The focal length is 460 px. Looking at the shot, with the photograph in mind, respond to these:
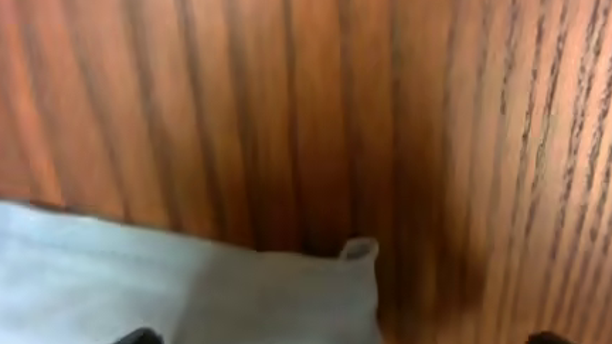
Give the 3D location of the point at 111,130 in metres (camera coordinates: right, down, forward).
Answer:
(-0.041, -0.009, 0.102)

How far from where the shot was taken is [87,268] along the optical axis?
4.61 inches

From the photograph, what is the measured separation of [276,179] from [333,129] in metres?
0.017

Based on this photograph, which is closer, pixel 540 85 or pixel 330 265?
pixel 540 85

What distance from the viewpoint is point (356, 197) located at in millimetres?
101

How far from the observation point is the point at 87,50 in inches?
3.78

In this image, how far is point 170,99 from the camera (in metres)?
0.098

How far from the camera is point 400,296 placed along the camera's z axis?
0.109 metres

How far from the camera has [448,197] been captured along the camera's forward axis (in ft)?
0.323

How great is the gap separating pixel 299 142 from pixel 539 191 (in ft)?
0.173

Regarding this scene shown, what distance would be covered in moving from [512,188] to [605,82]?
0.090 feet

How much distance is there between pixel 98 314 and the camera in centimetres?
12.2

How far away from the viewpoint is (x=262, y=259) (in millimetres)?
110

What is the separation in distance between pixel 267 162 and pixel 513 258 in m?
0.060

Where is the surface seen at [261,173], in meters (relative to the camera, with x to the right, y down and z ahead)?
(-0.009, 0.000, 0.101)

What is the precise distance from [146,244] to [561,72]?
3.87 inches

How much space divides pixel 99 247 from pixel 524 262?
3.97 inches

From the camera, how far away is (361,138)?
96mm

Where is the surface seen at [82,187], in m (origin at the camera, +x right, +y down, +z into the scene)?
(-0.050, 0.004, 0.108)

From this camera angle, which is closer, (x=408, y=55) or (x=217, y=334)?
(x=408, y=55)
